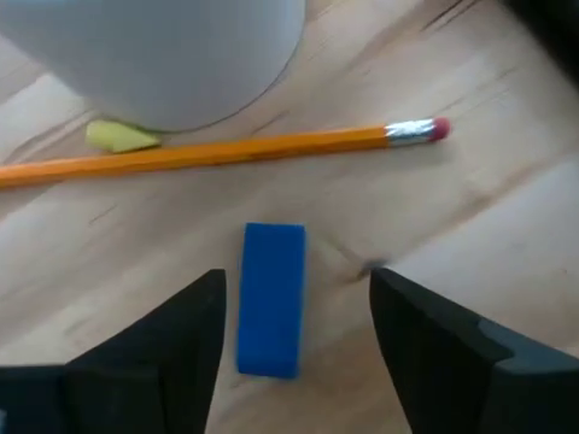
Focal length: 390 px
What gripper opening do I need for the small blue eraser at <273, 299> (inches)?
0.8 inches.
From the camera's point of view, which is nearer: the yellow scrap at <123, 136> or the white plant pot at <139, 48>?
The white plant pot.
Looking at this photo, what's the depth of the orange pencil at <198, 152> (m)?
0.135 metres.
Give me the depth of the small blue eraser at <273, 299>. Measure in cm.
12.2 centimetres.
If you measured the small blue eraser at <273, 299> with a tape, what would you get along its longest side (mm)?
47 millimetres.
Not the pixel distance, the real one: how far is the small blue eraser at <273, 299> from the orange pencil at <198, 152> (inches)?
2.2 inches.
